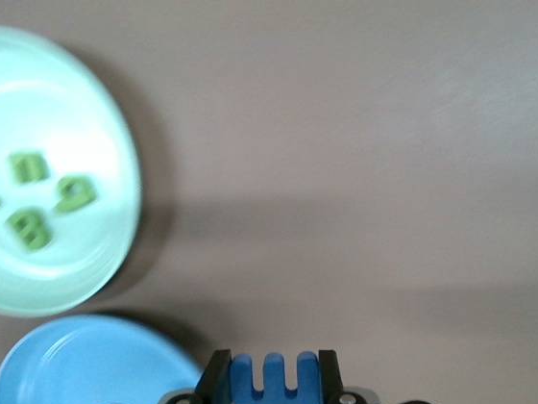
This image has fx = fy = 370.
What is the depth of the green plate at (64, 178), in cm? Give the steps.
True size: about 19.1 cm
Edge pixels: (65, 51), (65, 310)
Size in pixels = 310 - 51 = 259 px
Depth = focal length * true size / size in pixels = 370 * 19.1 / 259 = 27.3 cm
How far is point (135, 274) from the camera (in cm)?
29.4
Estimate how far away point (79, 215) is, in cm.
28.9
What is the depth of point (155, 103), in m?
0.267
